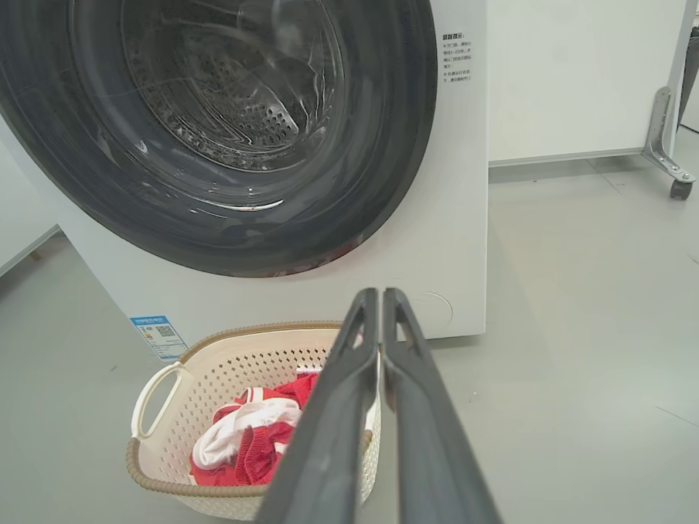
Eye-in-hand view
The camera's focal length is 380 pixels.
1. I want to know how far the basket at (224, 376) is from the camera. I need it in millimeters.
601
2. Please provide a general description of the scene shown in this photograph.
A front-loading washing machine with a large, dark, round door stands on a pale floor. In front of it is a cream-coloured, perforated basket containing red and white fabric items. A pair of grey gripper fingers extends into the view from the bottom edge, and a white panel with a caster foot is visible at the upper right.
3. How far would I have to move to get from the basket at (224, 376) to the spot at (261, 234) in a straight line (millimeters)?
240
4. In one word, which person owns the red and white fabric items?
Unknown.
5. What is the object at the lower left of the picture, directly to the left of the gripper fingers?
It is a cream-coloured laundry basket with a brown rim.
